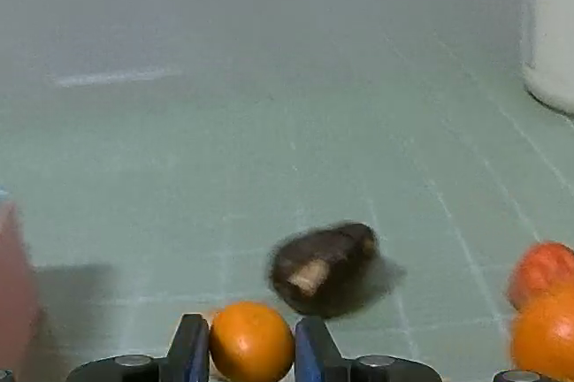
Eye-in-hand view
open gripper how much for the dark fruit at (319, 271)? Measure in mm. 41 millimetres.
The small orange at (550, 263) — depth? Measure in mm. 239 millimetres.
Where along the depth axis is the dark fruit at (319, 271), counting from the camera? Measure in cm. 24.8 centimetres.
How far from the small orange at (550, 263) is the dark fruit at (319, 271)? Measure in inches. 3.6 inches.
